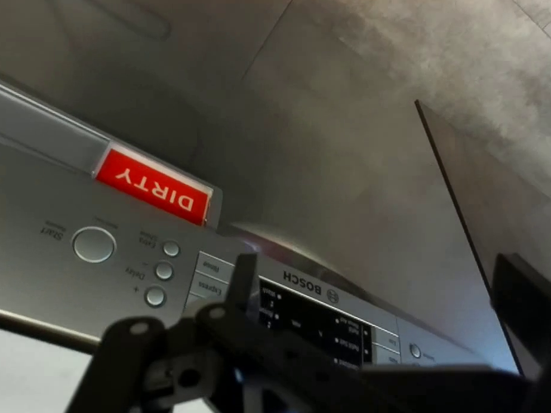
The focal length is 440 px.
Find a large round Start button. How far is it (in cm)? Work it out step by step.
Location: (95, 244)
Edges: (85, 261), (101, 229)
Apparent span = sqrt((101 - 85)^2 + (261 - 229)^2) = 36 px
True span ≈ 2.0 cm
Depth = focal length * true span / apparent span = 440 * 2.0 / 36 = 24.4 cm
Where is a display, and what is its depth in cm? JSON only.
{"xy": [322, 321], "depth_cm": 31.5}
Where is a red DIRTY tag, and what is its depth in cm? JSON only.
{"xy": [153, 184], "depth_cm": 30.8}
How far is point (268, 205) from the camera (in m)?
0.379
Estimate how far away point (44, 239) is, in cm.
23.5
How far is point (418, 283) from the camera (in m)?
0.437
